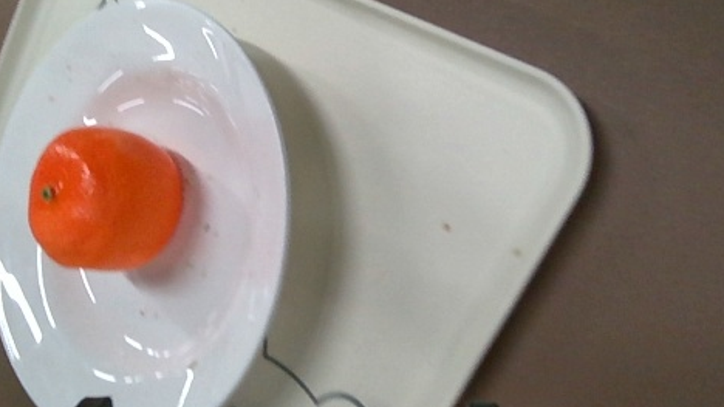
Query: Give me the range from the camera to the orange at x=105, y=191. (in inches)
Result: ~10.4 in
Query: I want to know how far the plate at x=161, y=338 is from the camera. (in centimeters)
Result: ~30.6 cm
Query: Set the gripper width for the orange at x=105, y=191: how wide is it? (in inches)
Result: ~2.7 in
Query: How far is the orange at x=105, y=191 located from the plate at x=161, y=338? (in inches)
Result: ~3.4 in
